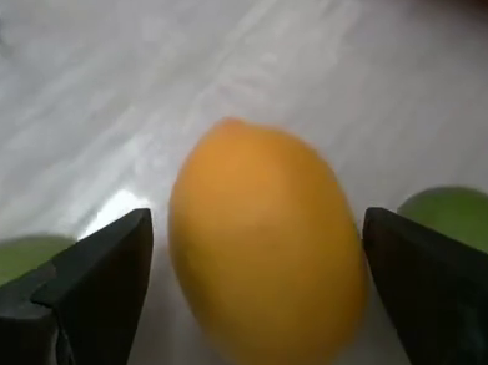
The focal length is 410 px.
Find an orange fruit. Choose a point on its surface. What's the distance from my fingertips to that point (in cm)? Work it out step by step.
Where the fingertips would meet: at (258, 228), depth ≈ 11.0 cm
Orange fruit: at (266, 257), depth ≈ 9.4 cm
Forward = object depth - fingertip depth = 9.4 - 11.0 = -1.6 cm
Right of the fingertips ≈ 0.0 cm
Down from the fingertips ≈ 0.4 cm
Distance = √(forward² + right² + down²) = √((-1.6)² + 0.0² + 0.4²) = 1.6 cm
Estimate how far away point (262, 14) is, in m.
0.179
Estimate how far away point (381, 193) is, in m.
0.159
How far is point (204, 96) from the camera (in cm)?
16.3
